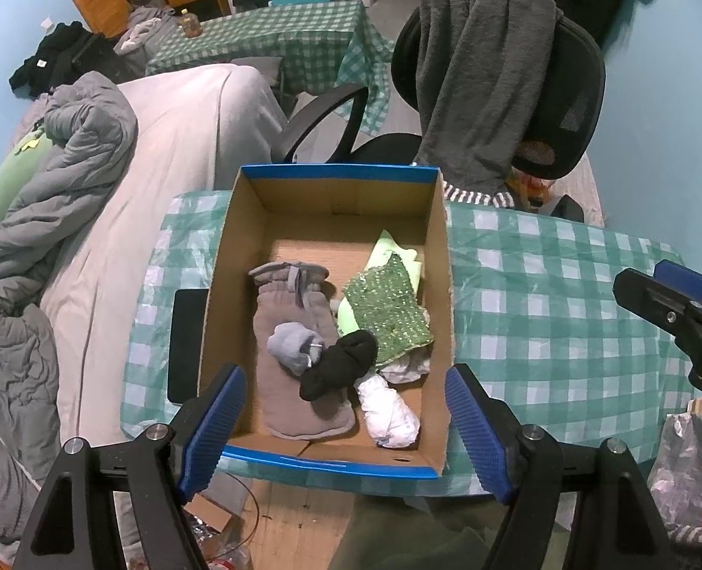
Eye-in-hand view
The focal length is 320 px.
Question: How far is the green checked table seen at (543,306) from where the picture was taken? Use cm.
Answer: 37.9

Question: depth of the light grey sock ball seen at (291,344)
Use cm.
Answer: 29.7

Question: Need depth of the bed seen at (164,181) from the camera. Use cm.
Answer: 77.7

